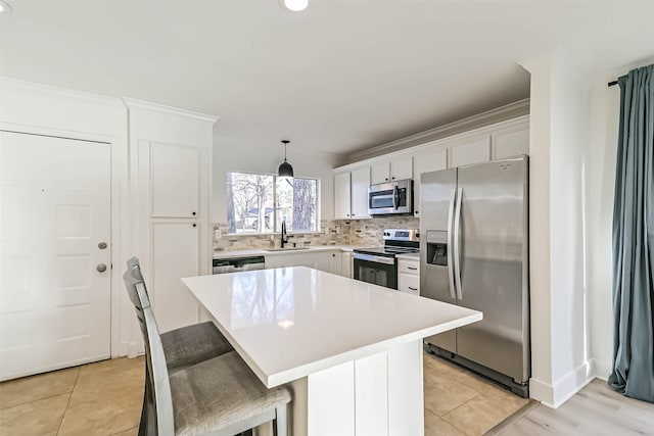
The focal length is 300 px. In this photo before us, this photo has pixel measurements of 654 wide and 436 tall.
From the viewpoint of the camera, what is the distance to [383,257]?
3561mm

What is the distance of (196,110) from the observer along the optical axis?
10.1ft

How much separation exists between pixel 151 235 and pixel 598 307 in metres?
3.99

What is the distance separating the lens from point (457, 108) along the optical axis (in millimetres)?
3037

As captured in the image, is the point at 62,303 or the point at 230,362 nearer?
the point at 230,362

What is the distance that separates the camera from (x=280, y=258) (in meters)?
3.95

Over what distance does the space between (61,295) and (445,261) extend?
3.39m

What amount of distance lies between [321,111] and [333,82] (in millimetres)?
672

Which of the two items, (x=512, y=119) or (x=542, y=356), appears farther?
(x=512, y=119)

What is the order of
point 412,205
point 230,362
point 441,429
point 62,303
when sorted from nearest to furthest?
point 230,362 → point 441,429 → point 62,303 → point 412,205

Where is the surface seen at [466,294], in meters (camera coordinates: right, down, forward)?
(1.15, 0.63, 2.48)

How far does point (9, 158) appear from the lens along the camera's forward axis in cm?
245

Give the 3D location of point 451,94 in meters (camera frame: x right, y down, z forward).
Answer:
(1.11, -1.11, 2.70)

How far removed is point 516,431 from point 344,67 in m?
2.61

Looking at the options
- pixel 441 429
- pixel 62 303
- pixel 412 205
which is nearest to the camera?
pixel 441 429

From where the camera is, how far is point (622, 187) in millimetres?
2234

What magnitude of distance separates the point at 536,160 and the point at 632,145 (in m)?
0.74

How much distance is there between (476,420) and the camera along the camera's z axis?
1.90 meters

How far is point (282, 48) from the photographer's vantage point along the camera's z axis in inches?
77.7

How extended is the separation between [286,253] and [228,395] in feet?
9.47

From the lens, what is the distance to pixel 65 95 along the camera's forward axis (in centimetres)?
261

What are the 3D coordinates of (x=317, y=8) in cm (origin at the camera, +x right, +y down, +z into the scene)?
(-5, -111, 160)
